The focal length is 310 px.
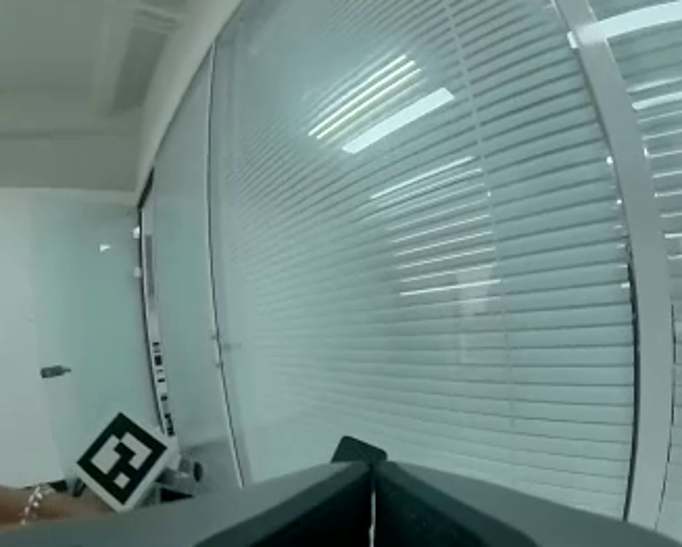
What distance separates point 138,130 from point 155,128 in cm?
108.4

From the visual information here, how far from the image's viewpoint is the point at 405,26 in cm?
47.0

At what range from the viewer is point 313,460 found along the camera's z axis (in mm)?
634

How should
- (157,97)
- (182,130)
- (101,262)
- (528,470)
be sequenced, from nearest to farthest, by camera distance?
(528,470), (182,130), (157,97), (101,262)

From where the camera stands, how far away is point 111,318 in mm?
2309

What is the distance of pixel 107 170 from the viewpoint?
2.508 metres

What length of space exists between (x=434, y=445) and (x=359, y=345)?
0.209m

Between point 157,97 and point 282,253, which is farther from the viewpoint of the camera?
point 157,97

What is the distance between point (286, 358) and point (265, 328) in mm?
107

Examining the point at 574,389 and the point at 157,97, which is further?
the point at 157,97

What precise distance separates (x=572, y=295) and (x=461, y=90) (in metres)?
0.312

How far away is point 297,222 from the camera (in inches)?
26.54

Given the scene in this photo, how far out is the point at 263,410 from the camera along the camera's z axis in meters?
0.790

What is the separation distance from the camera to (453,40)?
40.4cm

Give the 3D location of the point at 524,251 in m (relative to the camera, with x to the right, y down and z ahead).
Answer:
(0.214, -0.030, 0.335)

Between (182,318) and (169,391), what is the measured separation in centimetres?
66.0

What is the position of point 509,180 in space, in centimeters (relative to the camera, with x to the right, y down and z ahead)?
(20.2, -11.9, 34.9)

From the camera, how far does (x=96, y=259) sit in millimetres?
2311

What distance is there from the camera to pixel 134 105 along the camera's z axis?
2703 millimetres

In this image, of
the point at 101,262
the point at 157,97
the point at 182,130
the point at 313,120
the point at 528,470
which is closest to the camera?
the point at 528,470

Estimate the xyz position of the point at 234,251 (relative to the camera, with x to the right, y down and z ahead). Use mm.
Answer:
(-302, -65, 896)

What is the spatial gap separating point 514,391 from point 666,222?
25.7 cm
